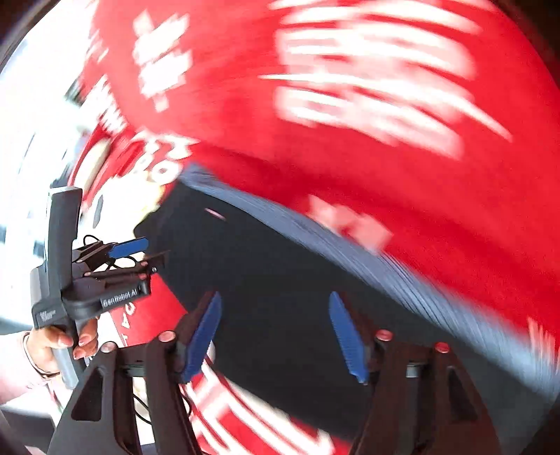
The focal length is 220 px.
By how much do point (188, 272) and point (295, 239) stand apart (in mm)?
179

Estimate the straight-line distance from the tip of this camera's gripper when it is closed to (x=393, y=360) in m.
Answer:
0.082

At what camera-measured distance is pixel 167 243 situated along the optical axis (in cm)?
36.3

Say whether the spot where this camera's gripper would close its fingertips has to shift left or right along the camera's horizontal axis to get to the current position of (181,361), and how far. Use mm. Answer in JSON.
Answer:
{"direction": "left", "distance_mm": 36}

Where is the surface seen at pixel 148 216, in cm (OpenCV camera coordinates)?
(-28.4, -5.1, 43.0)

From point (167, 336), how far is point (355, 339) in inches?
3.05

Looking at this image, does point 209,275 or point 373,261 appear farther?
point 209,275

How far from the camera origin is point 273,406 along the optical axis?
0.189 metres

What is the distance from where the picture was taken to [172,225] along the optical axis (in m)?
0.376

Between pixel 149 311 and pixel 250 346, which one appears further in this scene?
pixel 149 311

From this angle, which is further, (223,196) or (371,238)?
(223,196)

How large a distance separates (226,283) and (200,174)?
0.239 meters

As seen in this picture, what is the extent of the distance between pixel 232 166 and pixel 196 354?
350mm

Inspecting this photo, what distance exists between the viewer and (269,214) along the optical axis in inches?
12.09

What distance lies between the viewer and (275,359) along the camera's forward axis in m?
0.212

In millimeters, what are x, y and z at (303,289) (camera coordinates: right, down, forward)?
(34, 57, 237)

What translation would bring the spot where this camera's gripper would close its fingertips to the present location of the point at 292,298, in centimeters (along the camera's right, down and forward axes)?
(2.0, 3.1, 10.8)

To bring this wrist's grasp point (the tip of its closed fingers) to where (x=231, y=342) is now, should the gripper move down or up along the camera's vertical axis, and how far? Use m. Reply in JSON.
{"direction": "down", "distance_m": 0.093}

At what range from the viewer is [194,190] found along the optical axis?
385 millimetres

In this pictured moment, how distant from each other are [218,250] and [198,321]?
0.770 feet

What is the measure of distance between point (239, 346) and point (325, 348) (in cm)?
10.5

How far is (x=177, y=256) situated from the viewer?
342mm

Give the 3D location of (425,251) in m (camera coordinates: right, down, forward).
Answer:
(0.166, 0.014, 0.194)

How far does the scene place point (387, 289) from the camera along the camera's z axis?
0.200m

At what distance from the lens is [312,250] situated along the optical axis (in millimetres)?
255
